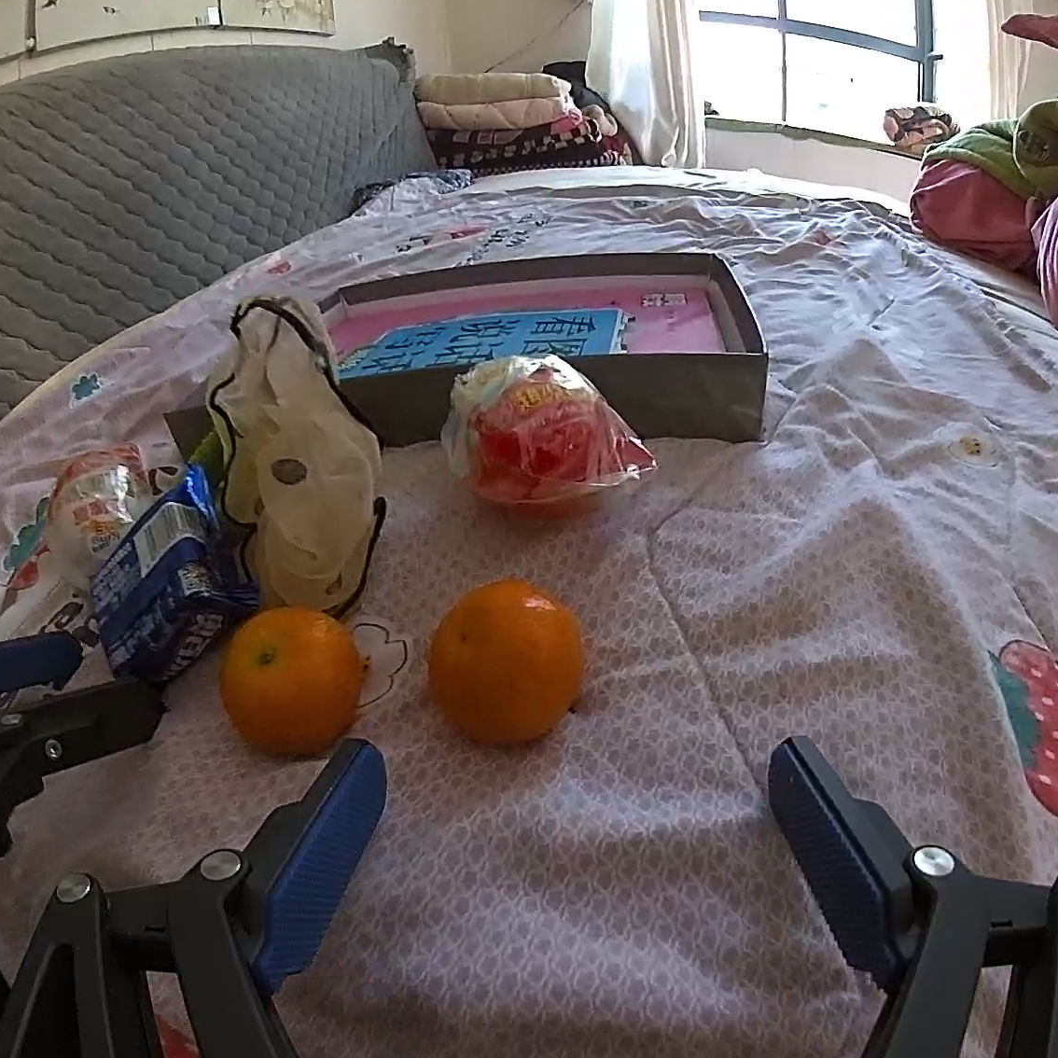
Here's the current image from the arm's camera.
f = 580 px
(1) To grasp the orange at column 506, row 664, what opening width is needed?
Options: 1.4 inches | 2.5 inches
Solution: 1.4 inches
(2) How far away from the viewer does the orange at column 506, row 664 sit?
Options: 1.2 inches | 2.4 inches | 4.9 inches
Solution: 4.9 inches
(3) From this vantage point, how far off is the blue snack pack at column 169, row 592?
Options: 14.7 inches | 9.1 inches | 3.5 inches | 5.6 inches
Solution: 5.6 inches
